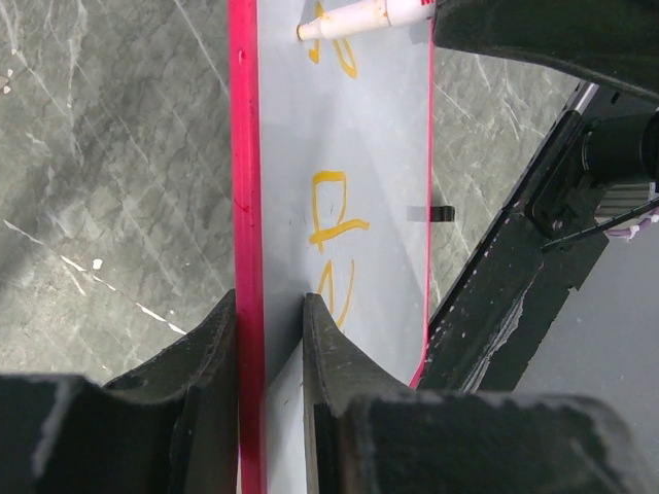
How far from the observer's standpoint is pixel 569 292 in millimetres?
471

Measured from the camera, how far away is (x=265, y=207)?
0.387 ft

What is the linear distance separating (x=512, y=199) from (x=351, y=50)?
0.31 meters

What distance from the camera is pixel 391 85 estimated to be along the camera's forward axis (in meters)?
0.24

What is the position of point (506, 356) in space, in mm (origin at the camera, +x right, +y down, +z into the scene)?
(169, 106, 441)

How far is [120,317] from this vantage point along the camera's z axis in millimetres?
299

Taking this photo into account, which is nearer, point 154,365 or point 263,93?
point 154,365

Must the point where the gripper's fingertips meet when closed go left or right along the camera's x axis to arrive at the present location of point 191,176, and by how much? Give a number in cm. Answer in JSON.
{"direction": "left", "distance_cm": 8.1}

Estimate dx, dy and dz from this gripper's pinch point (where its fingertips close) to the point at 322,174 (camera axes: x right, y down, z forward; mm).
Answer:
(15, -44, 8)

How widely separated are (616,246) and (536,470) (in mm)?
546

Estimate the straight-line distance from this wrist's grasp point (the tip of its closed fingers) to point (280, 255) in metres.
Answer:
0.03

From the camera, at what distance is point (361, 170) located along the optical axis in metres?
0.20

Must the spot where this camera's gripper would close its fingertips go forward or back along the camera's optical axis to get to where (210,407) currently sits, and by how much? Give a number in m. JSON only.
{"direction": "back", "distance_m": 0.064}

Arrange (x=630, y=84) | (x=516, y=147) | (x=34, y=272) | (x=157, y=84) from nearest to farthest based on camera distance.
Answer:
(x=630, y=84)
(x=34, y=272)
(x=157, y=84)
(x=516, y=147)

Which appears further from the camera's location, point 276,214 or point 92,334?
point 92,334

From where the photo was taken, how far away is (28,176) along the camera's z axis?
0.27 metres

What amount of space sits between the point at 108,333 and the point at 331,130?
0.23 meters

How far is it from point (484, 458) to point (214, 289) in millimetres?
309

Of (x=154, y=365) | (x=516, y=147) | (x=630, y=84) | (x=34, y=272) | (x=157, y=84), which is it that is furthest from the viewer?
(x=516, y=147)

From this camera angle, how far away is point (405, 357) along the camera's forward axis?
0.30 m

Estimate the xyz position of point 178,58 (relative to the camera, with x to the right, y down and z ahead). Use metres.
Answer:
(-0.105, -0.131, 0.300)

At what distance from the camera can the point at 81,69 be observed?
0.28 meters

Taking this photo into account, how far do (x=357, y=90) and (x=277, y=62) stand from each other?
7.1 centimetres

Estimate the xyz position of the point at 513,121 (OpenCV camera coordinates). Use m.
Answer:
(0.170, -0.116, 0.425)

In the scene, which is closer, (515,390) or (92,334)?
(92,334)

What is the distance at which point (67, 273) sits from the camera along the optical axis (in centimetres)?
28.2

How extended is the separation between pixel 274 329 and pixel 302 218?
0.04 meters
